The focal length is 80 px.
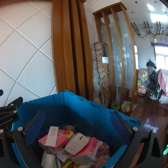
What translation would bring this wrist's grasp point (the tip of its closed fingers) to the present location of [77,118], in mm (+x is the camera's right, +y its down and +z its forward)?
(-31, 191, 379)

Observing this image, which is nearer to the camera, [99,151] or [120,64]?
[99,151]

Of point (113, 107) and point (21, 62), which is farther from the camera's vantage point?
point (113, 107)

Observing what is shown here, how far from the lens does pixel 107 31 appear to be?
1.156 m

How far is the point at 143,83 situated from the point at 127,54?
2497 millimetres

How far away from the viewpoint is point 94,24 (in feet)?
3.981

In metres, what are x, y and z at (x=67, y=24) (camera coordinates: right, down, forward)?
(-0.171, -0.697, 0.721)

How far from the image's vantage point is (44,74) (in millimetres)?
804

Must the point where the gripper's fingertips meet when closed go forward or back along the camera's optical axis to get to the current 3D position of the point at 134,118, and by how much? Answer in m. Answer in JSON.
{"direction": "forward", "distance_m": 0.097}

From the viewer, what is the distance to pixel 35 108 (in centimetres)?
48.0

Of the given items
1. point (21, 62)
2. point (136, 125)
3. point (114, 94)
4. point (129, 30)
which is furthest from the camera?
point (114, 94)

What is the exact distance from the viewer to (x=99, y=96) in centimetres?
119.7

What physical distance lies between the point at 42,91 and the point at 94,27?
54.81 inches

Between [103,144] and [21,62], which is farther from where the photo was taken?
[21,62]

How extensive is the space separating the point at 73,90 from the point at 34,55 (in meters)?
0.593

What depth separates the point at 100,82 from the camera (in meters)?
1.152

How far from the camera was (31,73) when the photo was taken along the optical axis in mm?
702

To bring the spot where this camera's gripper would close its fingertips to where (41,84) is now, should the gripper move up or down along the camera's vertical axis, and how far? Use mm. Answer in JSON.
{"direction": "up", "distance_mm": 44}

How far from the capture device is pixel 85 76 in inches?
40.55

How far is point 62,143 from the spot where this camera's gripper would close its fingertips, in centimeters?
24.3

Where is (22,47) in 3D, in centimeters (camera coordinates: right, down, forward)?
(-62.4, -39.5, 59.1)

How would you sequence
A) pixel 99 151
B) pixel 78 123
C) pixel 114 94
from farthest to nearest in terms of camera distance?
1. pixel 114 94
2. pixel 78 123
3. pixel 99 151

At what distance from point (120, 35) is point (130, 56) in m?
0.367

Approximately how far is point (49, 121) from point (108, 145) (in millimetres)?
477

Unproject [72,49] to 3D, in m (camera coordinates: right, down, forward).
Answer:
(-0.130, -0.401, 0.864)

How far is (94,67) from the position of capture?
1.119 metres

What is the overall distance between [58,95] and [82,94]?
460 mm
